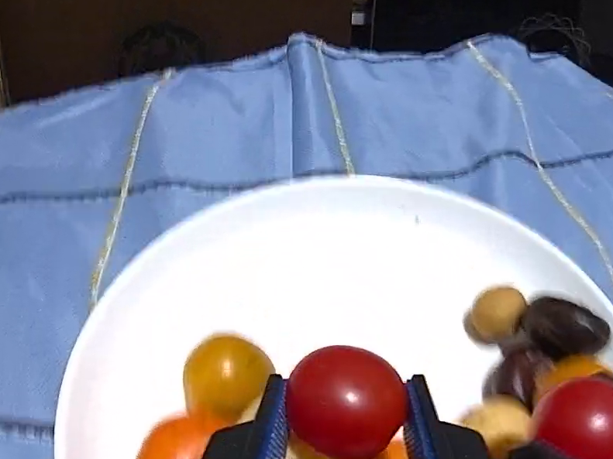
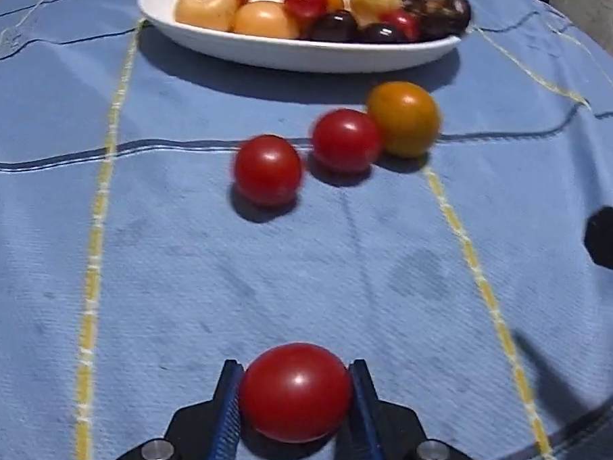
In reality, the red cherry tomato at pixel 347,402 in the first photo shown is 3 centimetres wide.
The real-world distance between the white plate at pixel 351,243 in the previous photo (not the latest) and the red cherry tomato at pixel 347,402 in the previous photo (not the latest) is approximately 15 centimetres.
